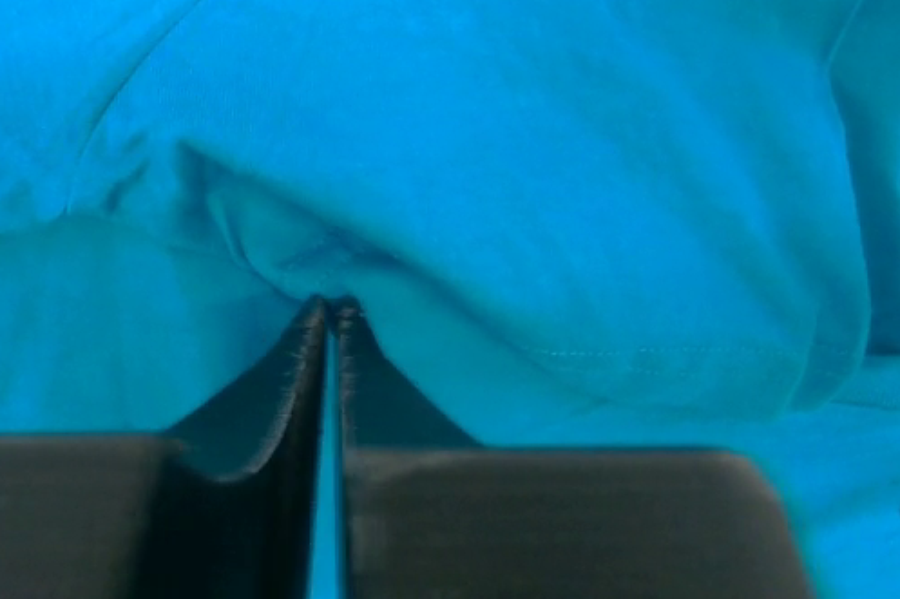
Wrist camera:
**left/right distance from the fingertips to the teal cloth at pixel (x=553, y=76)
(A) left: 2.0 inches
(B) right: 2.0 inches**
(B) right: 2.0 inches

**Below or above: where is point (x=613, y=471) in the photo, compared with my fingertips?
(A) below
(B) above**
(A) below

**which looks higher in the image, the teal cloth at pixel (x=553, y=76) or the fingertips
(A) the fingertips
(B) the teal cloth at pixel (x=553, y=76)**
(B) the teal cloth at pixel (x=553, y=76)

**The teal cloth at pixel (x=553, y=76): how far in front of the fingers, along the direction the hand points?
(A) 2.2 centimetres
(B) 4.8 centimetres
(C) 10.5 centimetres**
(B) 4.8 centimetres

